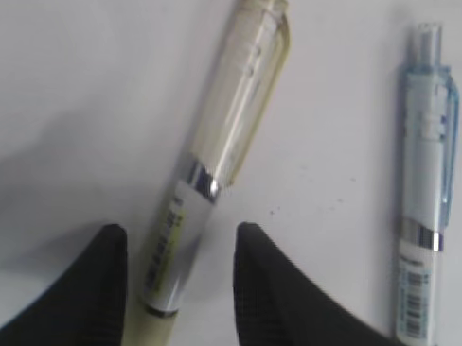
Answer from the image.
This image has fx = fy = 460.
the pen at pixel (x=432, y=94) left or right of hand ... Right.
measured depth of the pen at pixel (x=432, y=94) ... 122 mm.
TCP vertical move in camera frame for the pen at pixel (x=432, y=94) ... Up.
